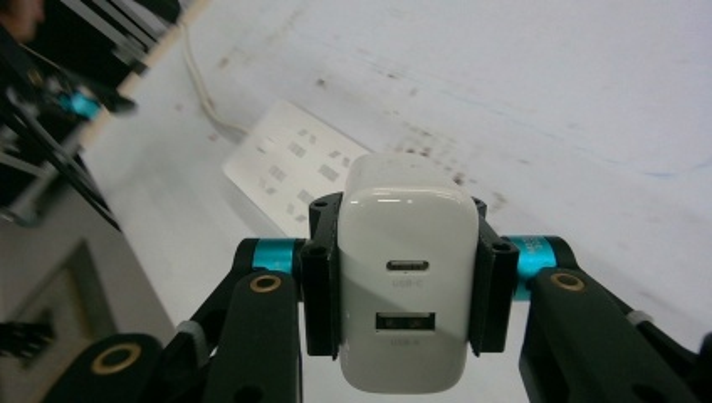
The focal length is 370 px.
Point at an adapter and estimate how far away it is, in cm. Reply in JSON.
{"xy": [408, 219], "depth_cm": 7.9}
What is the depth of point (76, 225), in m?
1.527
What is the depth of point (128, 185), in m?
0.432
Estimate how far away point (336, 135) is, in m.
0.288
